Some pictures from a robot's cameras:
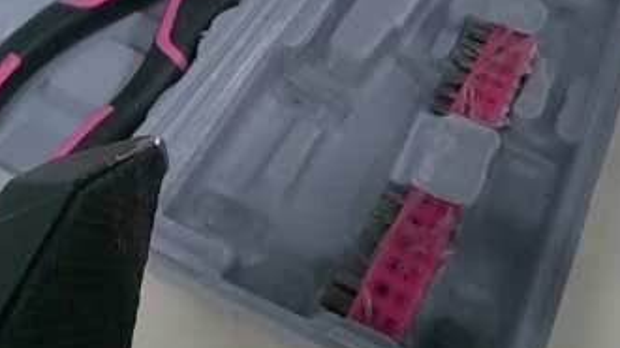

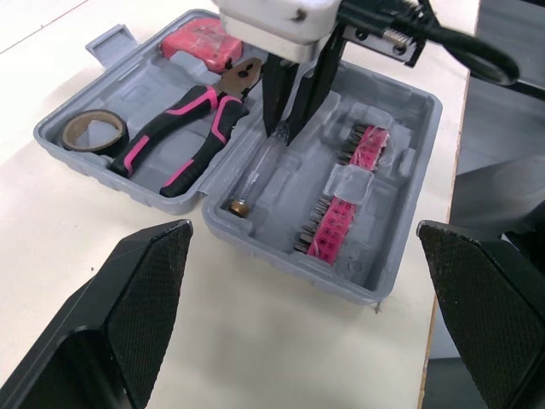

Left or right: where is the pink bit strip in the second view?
left
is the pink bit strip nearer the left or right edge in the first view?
right
